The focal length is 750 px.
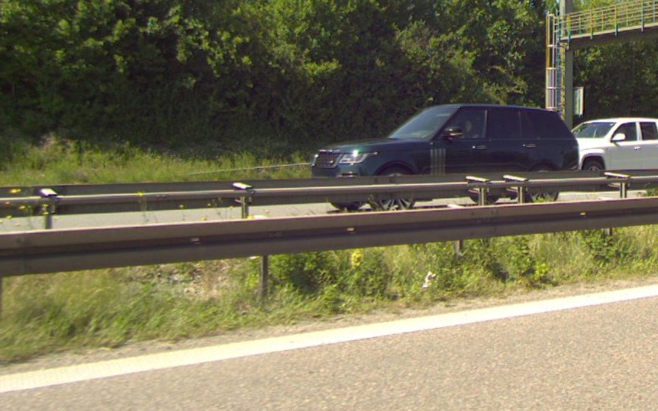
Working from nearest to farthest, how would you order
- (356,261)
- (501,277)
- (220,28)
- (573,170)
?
(501,277), (356,261), (573,170), (220,28)

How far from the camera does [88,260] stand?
603 cm

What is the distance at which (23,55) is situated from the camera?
91.5ft

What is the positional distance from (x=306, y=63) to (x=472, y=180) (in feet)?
70.8

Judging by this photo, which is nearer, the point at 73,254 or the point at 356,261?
the point at 73,254

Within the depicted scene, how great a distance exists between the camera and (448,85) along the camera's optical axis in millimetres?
33789

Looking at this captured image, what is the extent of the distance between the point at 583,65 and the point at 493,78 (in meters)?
4.87

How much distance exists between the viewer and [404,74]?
3303cm

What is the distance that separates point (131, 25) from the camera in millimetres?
29923

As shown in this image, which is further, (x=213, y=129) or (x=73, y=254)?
(x=213, y=129)

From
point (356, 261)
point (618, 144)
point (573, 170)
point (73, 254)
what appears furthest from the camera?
point (618, 144)

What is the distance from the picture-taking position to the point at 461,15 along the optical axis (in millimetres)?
34743

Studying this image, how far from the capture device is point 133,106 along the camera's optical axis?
29.3 meters

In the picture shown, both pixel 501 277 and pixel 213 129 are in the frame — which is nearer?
pixel 501 277

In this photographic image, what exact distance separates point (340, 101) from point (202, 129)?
5.92 meters

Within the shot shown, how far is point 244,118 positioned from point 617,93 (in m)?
19.6

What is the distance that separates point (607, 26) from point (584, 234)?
2636 cm

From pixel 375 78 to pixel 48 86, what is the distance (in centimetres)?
1264

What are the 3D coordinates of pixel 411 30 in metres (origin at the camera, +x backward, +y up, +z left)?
(-33.27, 7.57, -3.74)

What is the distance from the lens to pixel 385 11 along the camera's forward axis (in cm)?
3498

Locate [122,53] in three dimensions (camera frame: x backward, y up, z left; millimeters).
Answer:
(-28263, 5371, 7427)

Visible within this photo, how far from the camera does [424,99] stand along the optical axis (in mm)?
33392

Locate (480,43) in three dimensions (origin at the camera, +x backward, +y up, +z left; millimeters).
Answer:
(-35655, 7602, -7399)
